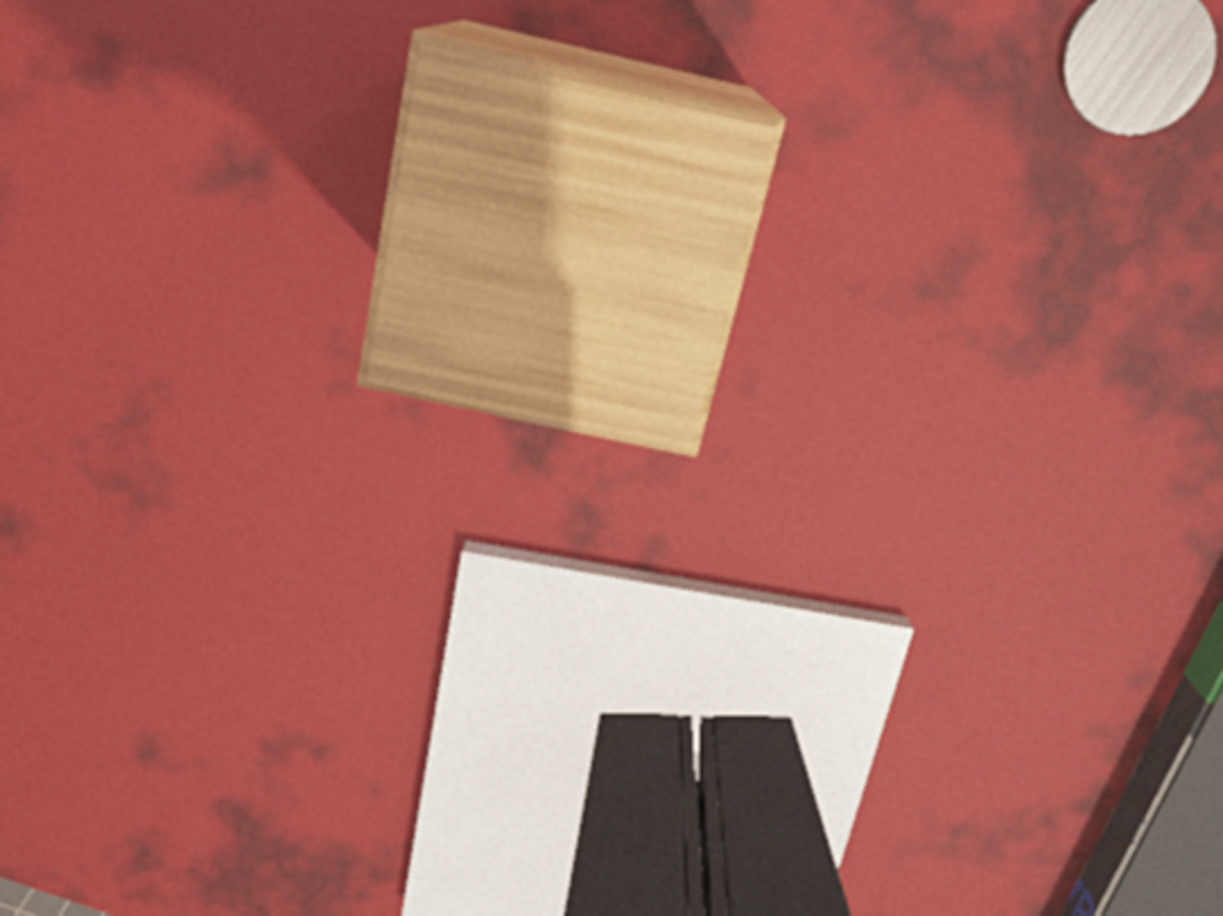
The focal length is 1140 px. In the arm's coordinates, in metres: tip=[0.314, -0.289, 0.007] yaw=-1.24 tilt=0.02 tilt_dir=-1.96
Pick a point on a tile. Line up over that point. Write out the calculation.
Tile: at (618, 654)
Going straight down, the gripper lands at: (664, 440)
Gap right in the picture ≈ -0.007 m
Gap up in the picture ≈ -0.040 m
Picture right, in the arm's axes = (cos(yaw), sin(yaw)) = (cos(-1.24), sin(-1.24)) = (0.325, -0.946)
Picture up, in the arm's axes = (-sin(yaw), cos(yaw)) = (0.946, 0.325)
Move = gap right × picture right + gap up × picture up = -0.007 × (0.325, -0.946) + (-0.040) × (0.946, 0.325) = (-0.040, -0.006) m
Goal = tip + move = (0.314, -0.289) + (-0.040, -0.006) = (0.274, -0.295) m
Length of the move = √((-0.040)² + (-0.006)²) = 0.040 m
Lined up before the move (within 0.02 m)? 0.040 ≥ 0.02, so no
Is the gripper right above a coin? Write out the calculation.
Coin: at (1138, 57)
Going straight down, the gripper lands at: (664, 440)
Gap right in the picture ≈ 0.072 m
Gap up in the picture ≈ 0.066 m
Picture right, in the arm's axes = (cos(yaw), sin(yaw)) = (cos(-1.24), sin(-1.24)) = (0.325, -0.946)
Picture up, in the arm's axes = (-sin(yaw), cos(yaw)) = (0.946, 0.325)
Move = gap right × picture right + gap up × picture up = 0.072 × (0.325, -0.946) + 0.066 × (0.946, 0.325) = (0.086, -0.047) m
Goal = tip + move = (0.314, -0.289) + (0.086, -0.047) = (0.400, -0.336) m
Length of the move = √(0.086² + (-0.047)²) = 0.098 m
Lined up (within 0.02 m)? 0.098 ≥ 0.02, so no
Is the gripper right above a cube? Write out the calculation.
Cube: at (564, 236)
Going straight down, the gripper lands at: (664, 440)
Gap right in the picture ≈ -0.015 m
Gap up in the picture ≈ 0.046 m
Picture right, in the arm's axes = (cos(yaw), sin(yaw)) = (cos(-1.24), sin(-1.24)) = (0.325, -0.946)
Picture up, in the arm's axes = (-sin(yaw), cos(yaw)) = (0.946, 0.325)
Move = gap right × picture right + gap up × picture up = -0.015 × (0.325, -0.946) + 0.046 × (0.946, 0.325) = (0.039, 0.029) m
Goal = tip + move = (0.314, -0.289) + (0.039, 0.029) = (0.353, -0.260) m
Length of the move = √(0.039² + 0.029²) = 0.049 m
Lined up (within 0.02 m)? 0.049 ≥ 0.02, so no
